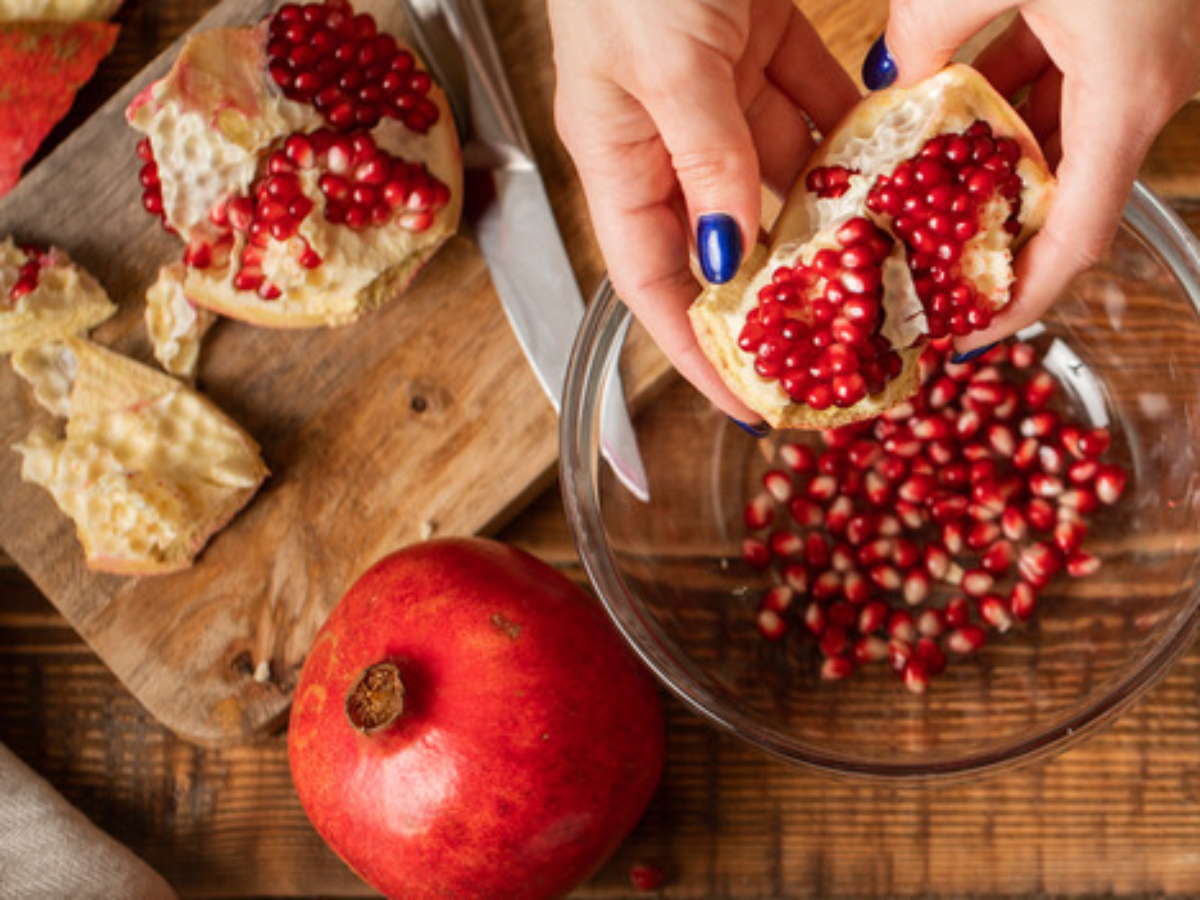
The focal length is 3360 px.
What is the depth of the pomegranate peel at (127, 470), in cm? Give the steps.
Edge pixels: (63, 343), (255, 496)
Physical size ~ 6.5 cm
Apparent size = sqrt((255 - 63)**2 + (496 - 343)**2) = 246 px
Depth = focal length * physical size / apparent size = 3360 * 6.5 / 246 = 88.8 cm
